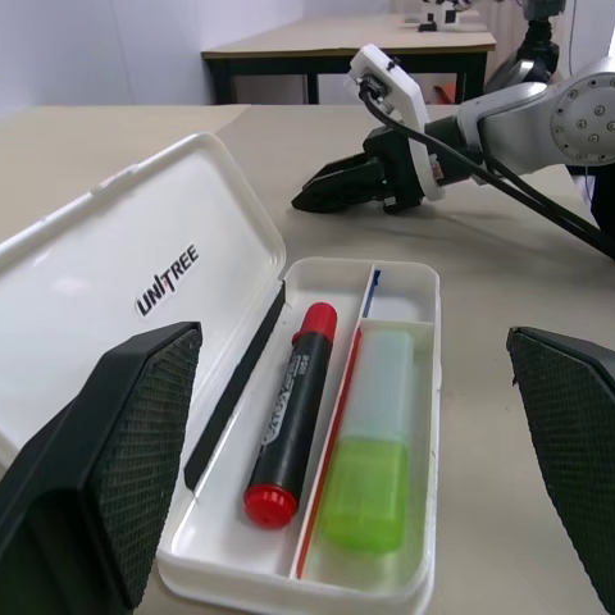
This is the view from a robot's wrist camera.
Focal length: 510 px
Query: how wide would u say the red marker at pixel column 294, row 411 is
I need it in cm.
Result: Approx. 1.8 cm.
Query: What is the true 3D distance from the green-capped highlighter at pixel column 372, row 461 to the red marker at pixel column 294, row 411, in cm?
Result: Approx. 3.9 cm.
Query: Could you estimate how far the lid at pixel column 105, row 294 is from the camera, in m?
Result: Approx. 0.177 m.
